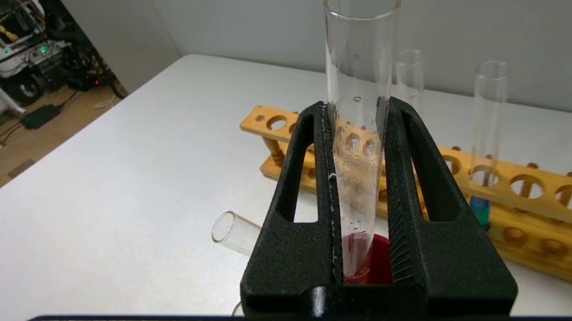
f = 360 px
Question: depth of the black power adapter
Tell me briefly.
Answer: The estimated depth of the black power adapter from the camera is 2.256 metres.

